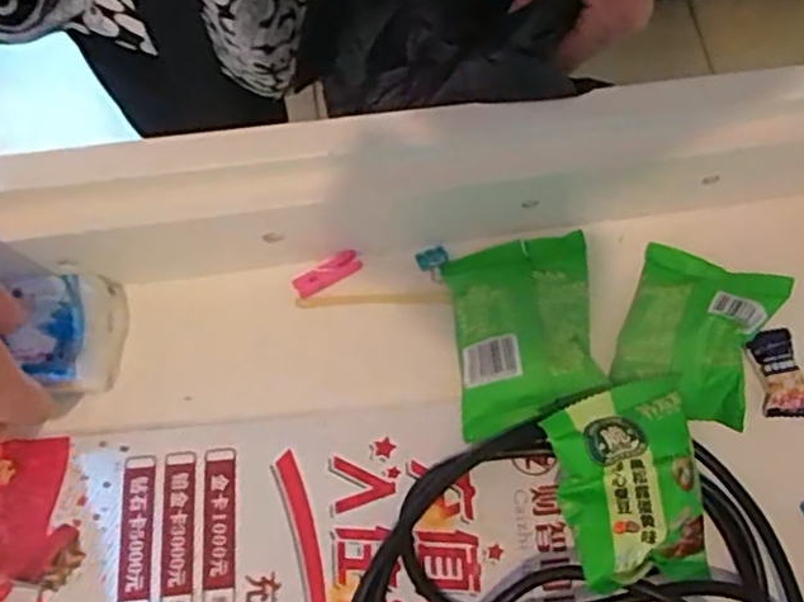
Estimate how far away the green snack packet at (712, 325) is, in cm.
38.1
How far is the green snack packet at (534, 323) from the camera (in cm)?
38.6
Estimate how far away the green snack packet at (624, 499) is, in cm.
34.1
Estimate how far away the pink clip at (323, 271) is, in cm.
40.2
